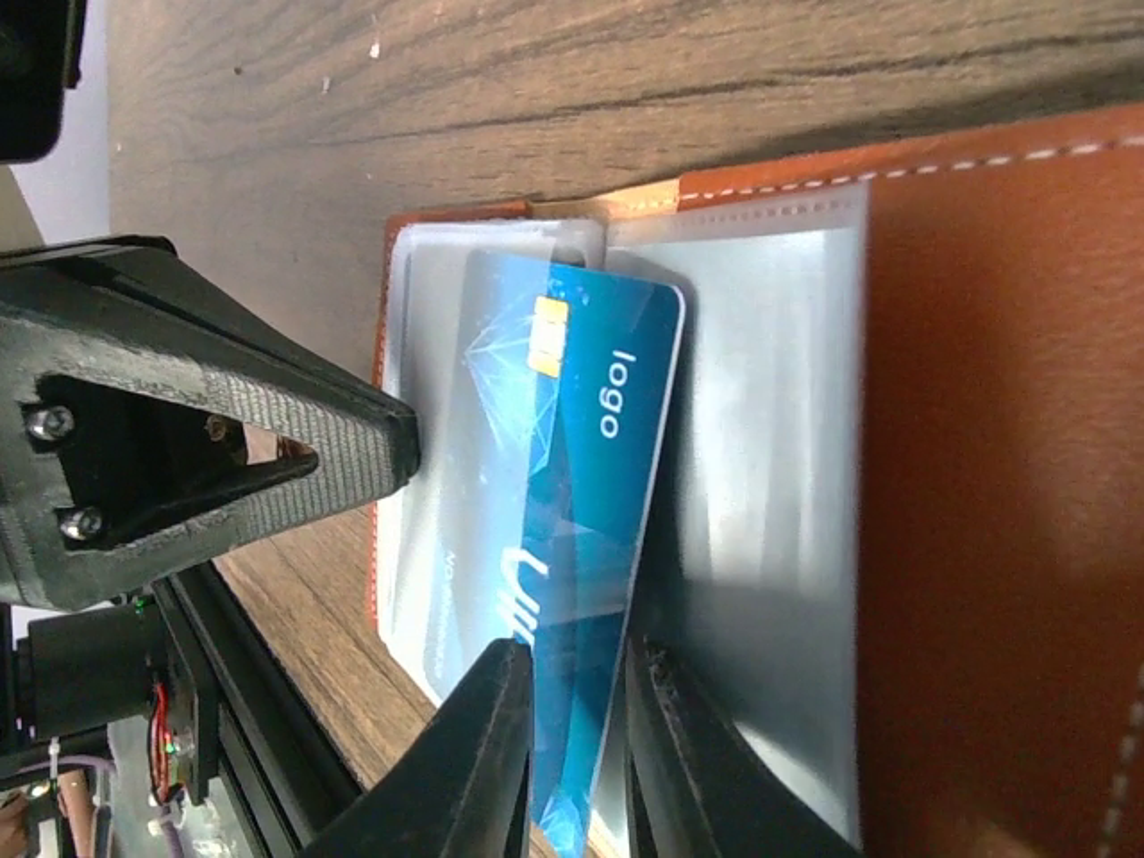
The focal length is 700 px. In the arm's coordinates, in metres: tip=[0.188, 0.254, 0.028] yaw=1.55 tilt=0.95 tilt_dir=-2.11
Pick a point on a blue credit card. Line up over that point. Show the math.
Blue credit card: at (565, 349)
Spot straight below the gripper: (596, 675)
Gap right in the picture ≈ -0.005 m
Gap up in the picture ≈ 0.046 m
Picture right, in the arm's axes = (cos(yaw), sin(yaw)) = (cos(1.55), sin(1.55)) = (0.021, 1.000)
Picture up, in the arm's axes = (-sin(yaw), cos(yaw)) = (-1.000, 0.021)
Move = gap right × picture right + gap up × picture up = -0.005 × (0.021, 1.000) + 0.046 × (-1.000, 0.021) = (-0.046, -0.004) m
New position = tip + move = (0.188, 0.254) + (-0.046, -0.004) = (0.142, 0.250) m
Distance to move = √((-0.046)² + (-0.004)²) = 0.046 m
Lined up before the move (within 0.02 m)? 0.046 ≥ 0.02, so no
